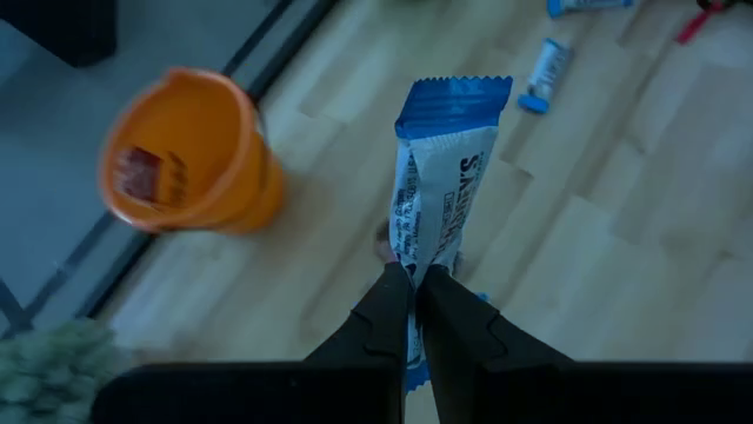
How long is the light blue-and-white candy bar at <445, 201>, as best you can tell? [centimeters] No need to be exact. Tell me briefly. Approximately 5 cm.
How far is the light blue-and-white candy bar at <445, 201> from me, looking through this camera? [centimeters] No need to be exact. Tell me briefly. The camera is 9 cm from the light blue-and-white candy bar at <445, 201>.
